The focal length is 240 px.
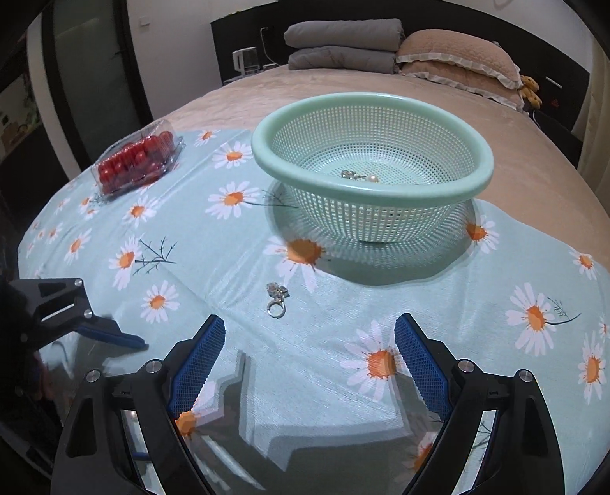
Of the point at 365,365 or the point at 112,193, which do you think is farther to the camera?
the point at 112,193

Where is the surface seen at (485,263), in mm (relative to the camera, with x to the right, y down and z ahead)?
(147, 12, 155)

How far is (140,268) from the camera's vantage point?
19.2cm

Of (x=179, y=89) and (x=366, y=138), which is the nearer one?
(x=366, y=138)

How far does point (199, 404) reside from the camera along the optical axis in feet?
0.38

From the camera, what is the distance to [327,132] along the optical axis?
0.26 meters

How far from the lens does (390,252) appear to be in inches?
7.00

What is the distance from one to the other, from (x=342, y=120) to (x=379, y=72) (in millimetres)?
1044

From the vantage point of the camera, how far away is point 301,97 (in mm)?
510

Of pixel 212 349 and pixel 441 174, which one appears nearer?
pixel 212 349

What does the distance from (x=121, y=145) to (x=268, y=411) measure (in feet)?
1.56

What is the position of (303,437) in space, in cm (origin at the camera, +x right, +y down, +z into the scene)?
(-0.1, 10.5, 10.2)

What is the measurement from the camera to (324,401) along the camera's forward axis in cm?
11.8

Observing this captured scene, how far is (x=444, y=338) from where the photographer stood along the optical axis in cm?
13.0

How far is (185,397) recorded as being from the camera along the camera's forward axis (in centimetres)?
6.7

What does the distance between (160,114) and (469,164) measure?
2084mm

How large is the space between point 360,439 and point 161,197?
0.32m
